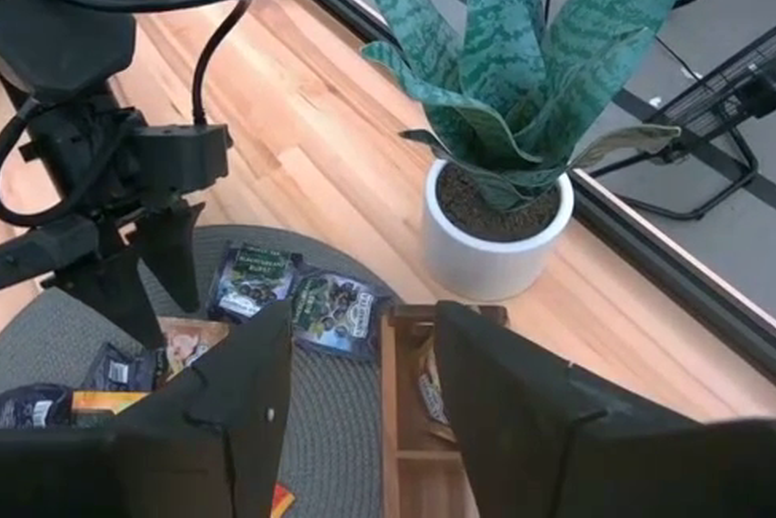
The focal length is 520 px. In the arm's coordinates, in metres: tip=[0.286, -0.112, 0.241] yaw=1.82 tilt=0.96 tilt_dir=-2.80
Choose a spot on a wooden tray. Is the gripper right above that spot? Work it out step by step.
Wooden tray: at (427, 491)
Going straight down, the gripper lands at: (386, 478)
Offset right in the picture ≈ 0.023 m
Offset up in the picture ≈ -0.002 m
Picture right, in the arm's axes = (cos(yaw), sin(yaw)) = (cos(1.82), sin(1.82)) = (-0.247, 0.969)
Picture up, in the arm's axes = (-sin(yaw), cos(yaw)) = (-0.969, -0.247)
Move = offset right × picture right + offset up × picture up = 0.023 × (-0.247, 0.969) + (-0.002) × (-0.969, -0.247) = (-0.004, 0.023) m
Goal = tip + move = (0.286, -0.112) + (-0.004, 0.023) = (0.282, -0.089) m
Distance to move = √((-0.004)² + 0.023²) = 0.023 m
Lined up (within 0.02 m)? 0.023 ≥ 0.02, so no
